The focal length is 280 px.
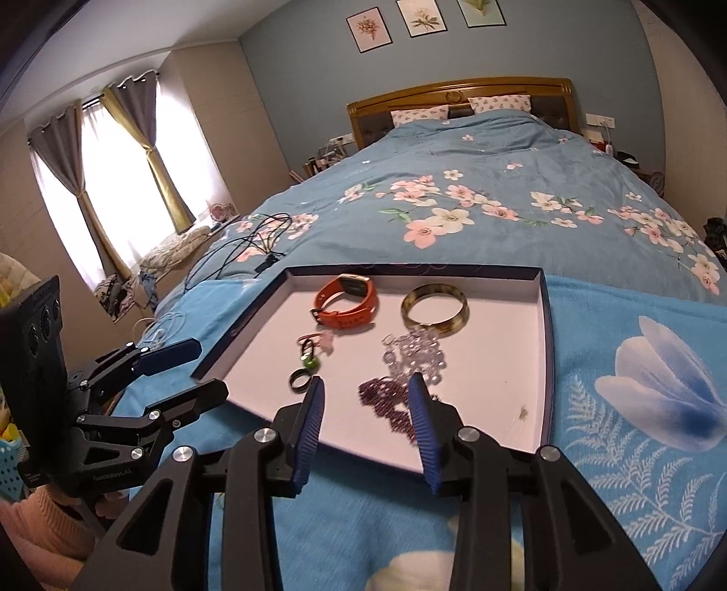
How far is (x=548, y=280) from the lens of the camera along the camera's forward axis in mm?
226

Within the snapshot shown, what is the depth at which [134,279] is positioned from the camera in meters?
1.60

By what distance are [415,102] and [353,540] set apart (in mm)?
2314

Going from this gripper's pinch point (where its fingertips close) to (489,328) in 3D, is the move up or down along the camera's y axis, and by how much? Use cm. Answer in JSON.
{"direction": "up", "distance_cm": 2.5}

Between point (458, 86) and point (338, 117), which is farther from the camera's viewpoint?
point (338, 117)

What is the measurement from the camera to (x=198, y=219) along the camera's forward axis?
220.6cm

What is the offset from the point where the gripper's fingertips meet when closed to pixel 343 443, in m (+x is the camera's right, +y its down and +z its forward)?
(-0.016, 0.053, 0.052)

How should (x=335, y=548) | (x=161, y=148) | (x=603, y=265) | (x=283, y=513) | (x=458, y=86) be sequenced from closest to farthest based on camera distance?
(x=335, y=548) → (x=283, y=513) → (x=603, y=265) → (x=458, y=86) → (x=161, y=148)

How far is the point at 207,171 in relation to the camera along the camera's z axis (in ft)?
6.59

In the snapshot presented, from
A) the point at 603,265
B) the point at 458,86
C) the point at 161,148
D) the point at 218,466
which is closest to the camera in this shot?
the point at 218,466

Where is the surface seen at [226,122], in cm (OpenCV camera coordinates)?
(-127.3, -177.9, 188.6)

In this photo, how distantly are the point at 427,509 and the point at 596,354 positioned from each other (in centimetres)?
16.8

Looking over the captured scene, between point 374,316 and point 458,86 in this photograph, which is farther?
point 458,86

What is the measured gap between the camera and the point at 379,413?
0.630 ft

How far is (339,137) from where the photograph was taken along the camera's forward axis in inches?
86.11

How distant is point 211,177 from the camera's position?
80.52 inches

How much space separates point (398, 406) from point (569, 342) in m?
0.15

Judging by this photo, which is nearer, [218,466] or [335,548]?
[218,466]

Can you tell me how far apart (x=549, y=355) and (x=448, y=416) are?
11.3 cm

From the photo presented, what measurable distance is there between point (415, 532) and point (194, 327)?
39.8 cm

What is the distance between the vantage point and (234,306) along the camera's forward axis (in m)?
0.37

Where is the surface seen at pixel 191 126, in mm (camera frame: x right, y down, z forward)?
(-1526, -1665, 1683)

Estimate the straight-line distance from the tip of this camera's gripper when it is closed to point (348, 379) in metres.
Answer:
0.10

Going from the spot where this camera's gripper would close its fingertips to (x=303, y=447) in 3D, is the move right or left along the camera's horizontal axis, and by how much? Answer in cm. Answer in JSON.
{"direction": "left", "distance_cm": 2.0}

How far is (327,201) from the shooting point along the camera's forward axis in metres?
0.95

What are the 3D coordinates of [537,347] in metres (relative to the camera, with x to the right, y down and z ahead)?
(0.135, 0.026, 0.189)

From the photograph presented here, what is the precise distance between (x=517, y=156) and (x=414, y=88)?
1.28 meters
